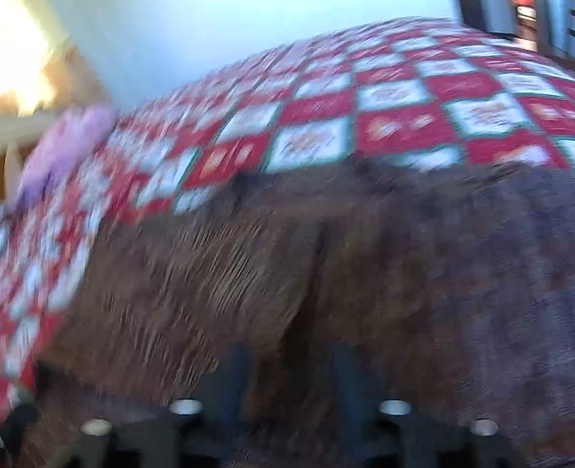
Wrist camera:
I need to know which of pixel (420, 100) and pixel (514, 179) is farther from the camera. Pixel (420, 100)
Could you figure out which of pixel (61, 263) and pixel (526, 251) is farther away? Pixel (61, 263)
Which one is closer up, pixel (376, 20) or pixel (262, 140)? Pixel (262, 140)
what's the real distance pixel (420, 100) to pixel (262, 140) 176 millimetres
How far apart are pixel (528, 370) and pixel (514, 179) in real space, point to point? 111 millimetres
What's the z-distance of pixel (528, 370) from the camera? 80 millimetres
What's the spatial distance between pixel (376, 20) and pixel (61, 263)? 2083 millimetres
